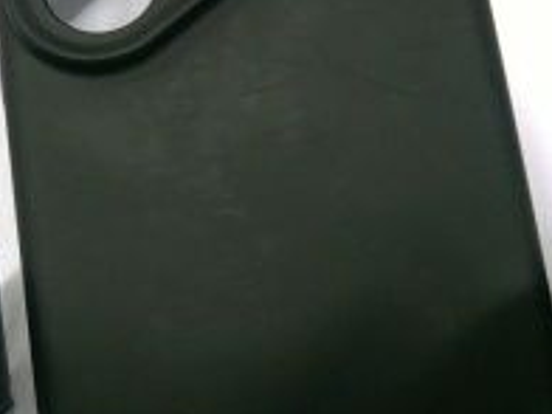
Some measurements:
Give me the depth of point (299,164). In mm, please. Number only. 87
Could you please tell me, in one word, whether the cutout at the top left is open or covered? Open
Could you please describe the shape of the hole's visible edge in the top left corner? The visible edge of the hole is curved and rounded.
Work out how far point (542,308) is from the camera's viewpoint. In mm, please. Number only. 88
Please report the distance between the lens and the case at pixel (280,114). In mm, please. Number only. 89
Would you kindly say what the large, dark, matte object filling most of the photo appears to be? A phone case
